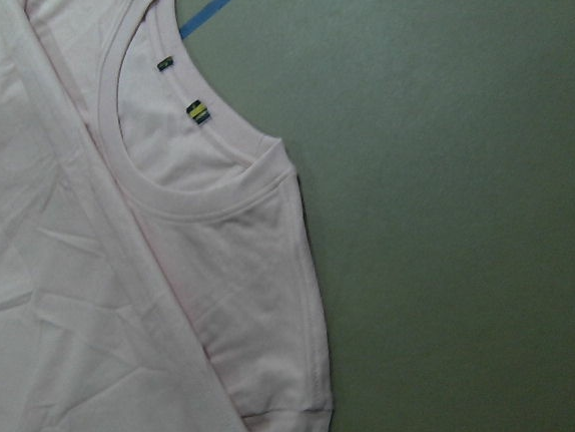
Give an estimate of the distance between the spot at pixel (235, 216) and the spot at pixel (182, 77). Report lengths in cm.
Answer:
10.9 cm
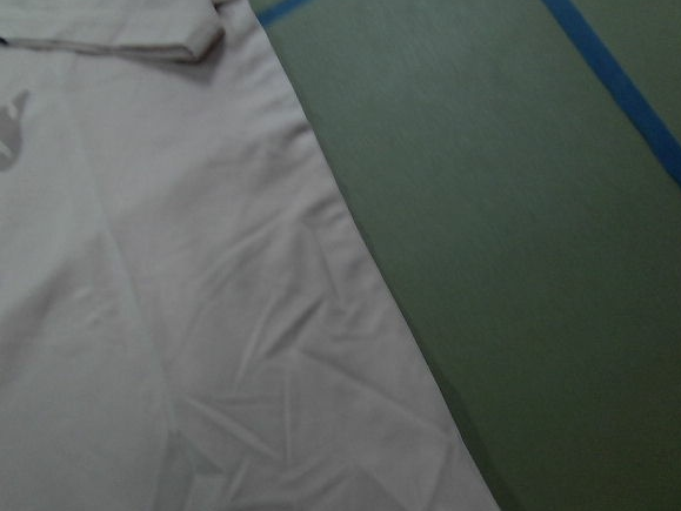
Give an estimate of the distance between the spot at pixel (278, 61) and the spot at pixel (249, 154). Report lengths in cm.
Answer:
5.2 cm
